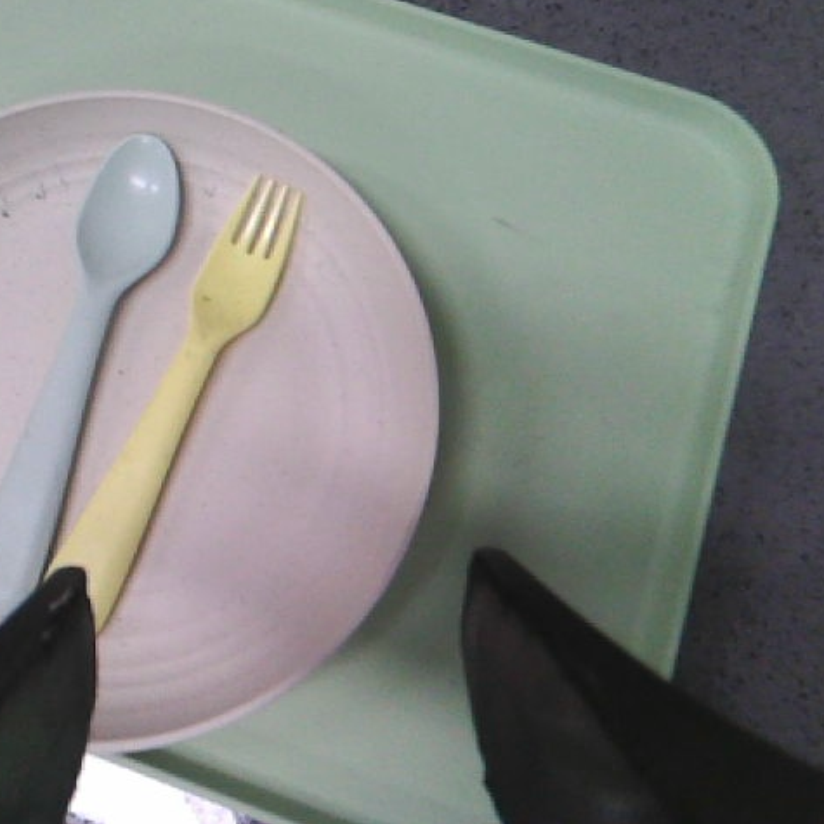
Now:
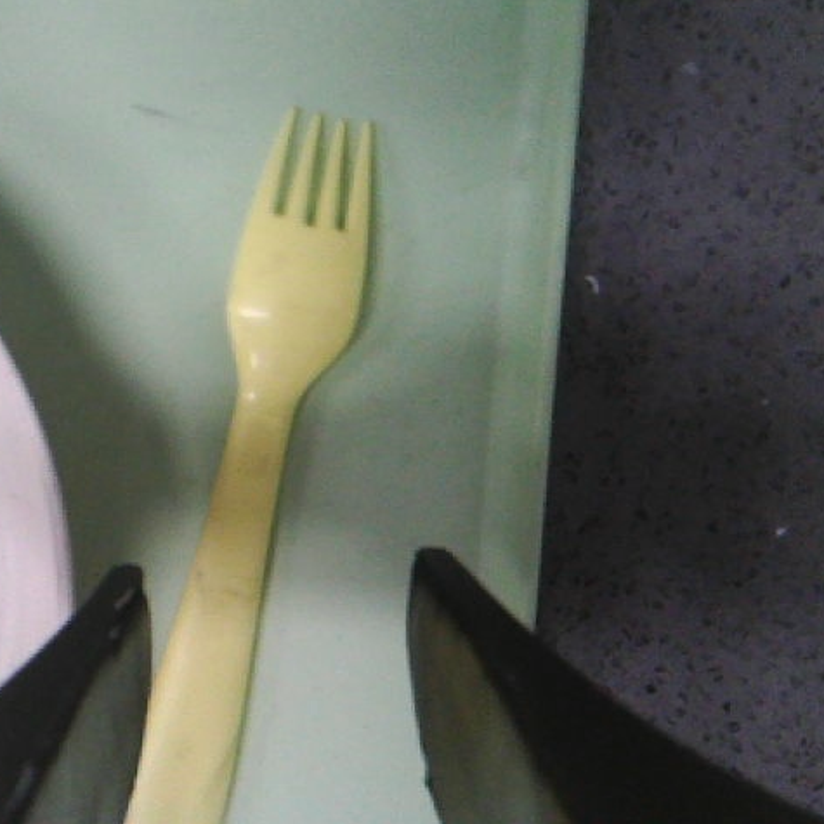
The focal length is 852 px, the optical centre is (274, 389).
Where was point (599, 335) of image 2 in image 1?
[746, 415]
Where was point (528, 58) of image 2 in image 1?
[727, 247]
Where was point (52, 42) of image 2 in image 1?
[452, 171]
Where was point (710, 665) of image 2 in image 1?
[789, 641]
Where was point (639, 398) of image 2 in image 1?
[765, 459]
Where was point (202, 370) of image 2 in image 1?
[498, 372]
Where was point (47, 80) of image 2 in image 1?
[444, 189]
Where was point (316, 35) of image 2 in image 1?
[605, 205]
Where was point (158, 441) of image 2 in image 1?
[462, 407]
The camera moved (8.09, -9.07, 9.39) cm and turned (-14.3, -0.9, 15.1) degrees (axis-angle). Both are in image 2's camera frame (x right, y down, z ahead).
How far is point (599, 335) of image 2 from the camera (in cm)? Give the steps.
Match in image 1: (746, 415)
Lens distortion: small
Corrected for the turn = (746, 415) rotated by (14.3, 0.9, -15.1) degrees = (745, 67)
Disparity in y = 67 - 335 = -268 px
Pixels from centre = 67 - 389 = -322 px
Depth = (focal length * move down - pixels from centre * move ahead) / disparity = (852 * (-9.07) - (-322) * 9.39) / (-268) = (-7727.64 - (-3023.58)) / (-268) = -4704.06 / (-268) = 17.6 cm
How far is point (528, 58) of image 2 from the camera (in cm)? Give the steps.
Match in image 1: (727, 247)
Lens distortion: small
Corrected for the turn = (727, 247) rotated by (14.3, 0.9, -15.1) degrees = (701, -118)
Disparity in y = -118 - 58 = -176 px
Pixels from centre = -118 - 389 = -507 px
Depth = (focal length * move down - pixels from centre * move ahead) / disparity = (852 * (-9.07) - (-507) * 9.39) / (-176) = (-7727.64 - (-4760.73)) / (-176) = -2966.91 / (-176) = 16.9 cm
